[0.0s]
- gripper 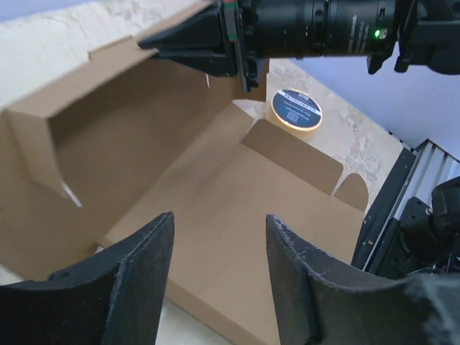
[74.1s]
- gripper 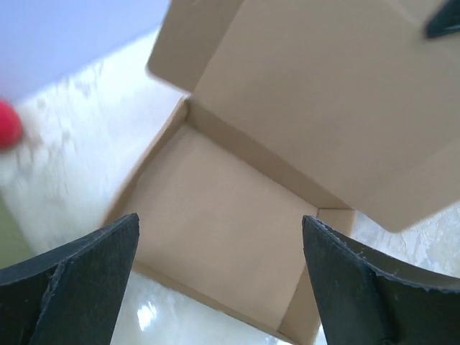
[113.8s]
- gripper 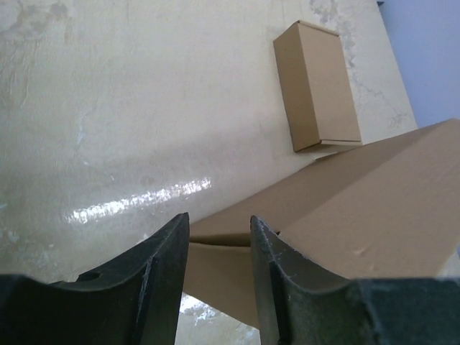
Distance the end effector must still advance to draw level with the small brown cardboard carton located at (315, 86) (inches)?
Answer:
10.4
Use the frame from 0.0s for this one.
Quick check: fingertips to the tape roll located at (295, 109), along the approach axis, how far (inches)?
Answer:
13.5
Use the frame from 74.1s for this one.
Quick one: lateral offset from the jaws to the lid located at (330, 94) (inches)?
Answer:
4.0 right
